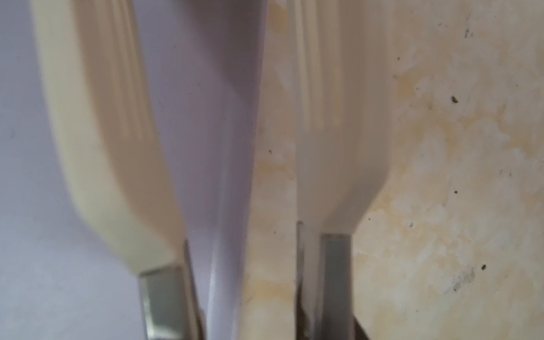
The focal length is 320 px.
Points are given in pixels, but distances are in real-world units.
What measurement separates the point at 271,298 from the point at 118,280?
68mm

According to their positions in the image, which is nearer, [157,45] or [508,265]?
[157,45]

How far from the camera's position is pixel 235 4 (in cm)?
10.9

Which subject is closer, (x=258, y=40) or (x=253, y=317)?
(x=258, y=40)

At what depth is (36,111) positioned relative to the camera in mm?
90

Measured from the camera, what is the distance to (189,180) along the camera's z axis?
11.8 cm

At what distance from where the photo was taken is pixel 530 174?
22.9cm

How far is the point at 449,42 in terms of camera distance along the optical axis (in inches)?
6.67

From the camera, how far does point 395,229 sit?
18.1 centimetres

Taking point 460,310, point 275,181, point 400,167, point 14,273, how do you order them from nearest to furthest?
point 14,273, point 275,181, point 400,167, point 460,310

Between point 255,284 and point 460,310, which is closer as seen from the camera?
point 255,284

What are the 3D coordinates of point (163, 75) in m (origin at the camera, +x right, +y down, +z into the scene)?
(-0.037, -0.031, 0.105)

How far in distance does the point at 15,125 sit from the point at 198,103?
0.182 ft

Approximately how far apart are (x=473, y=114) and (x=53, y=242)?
213 millimetres

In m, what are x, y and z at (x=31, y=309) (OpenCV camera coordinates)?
(-0.078, 0.042, 0.104)

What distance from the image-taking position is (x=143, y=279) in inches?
2.44

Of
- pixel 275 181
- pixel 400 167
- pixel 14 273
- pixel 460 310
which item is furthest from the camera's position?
pixel 460 310

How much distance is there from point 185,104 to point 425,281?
0.173 metres

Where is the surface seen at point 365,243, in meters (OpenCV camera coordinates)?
(0.048, 0.035, 0.173)

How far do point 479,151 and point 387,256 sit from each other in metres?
0.084

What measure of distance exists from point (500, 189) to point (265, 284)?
0.168 meters

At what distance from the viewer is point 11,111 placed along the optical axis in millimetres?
88

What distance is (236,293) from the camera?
5.24 inches
